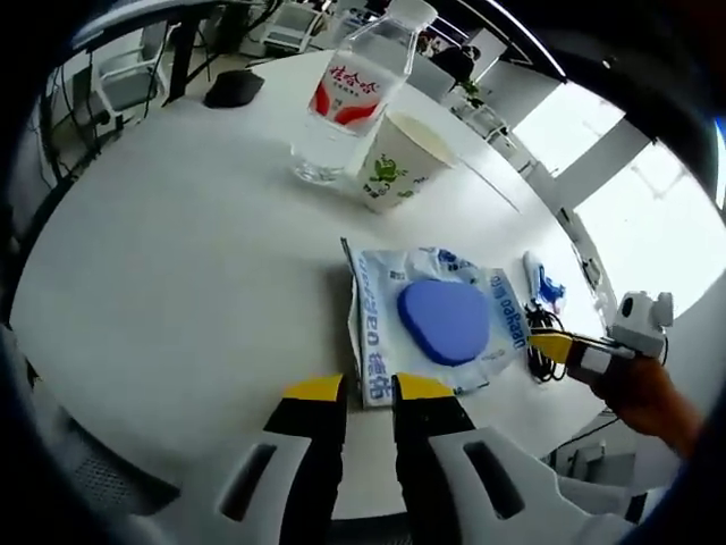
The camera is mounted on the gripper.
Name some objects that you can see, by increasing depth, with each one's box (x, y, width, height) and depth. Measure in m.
blue and white package: [341, 240, 188, 168], 0.145 m
paper cup: [357, 112, 98, 100], 0.164 m
blue oval object: [397, 279, 93, 88], 0.180 m
black coiled cable: [525, 301, 41, 82], 0.239 m
blue and white package: [523, 251, 43, 64], 0.351 m

